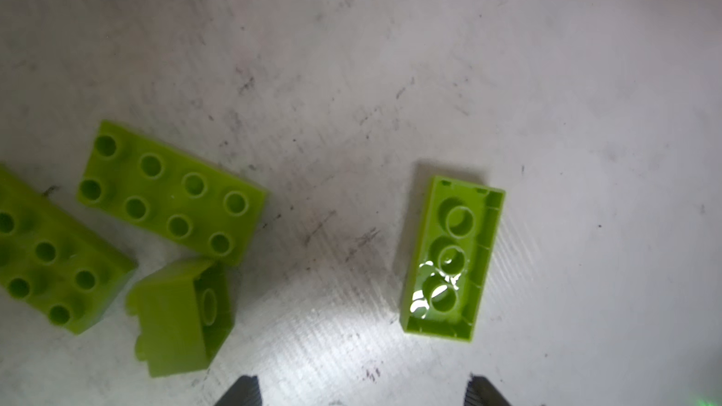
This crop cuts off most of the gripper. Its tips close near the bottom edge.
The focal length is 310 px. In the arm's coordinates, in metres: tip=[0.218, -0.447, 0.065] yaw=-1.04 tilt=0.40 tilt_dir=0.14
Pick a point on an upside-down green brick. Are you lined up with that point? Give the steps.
Upside-down green brick: at (451, 261)
Going straight down, the gripper lands at: (346, 326)
Gap right in the image ~ 0.044 m
Gap up in the image ~ 0.029 m
Image right, in the arm's axes = (cos(yaw), sin(yaw)) = (cos(-1.04), sin(-1.04)) = (0.506, -0.862)
Image up, in the arm's axes = (-sin(yaw), cos(yaw)) = (0.862, 0.506)
Move = gap right * image right + gap up * image up = 0.044 * (0.506, -0.862) + 0.029 * (0.862, 0.506) = (0.047, -0.023) m
Target = tip + move = (0.218, -0.447) + (0.047, -0.023) = (0.265, -0.470) m
Length of the move = sqrt(0.047**2 + (-0.023)**2) = 0.052 m
Lined up (within 0.02 m)? 0.052 >= 0.02, so no
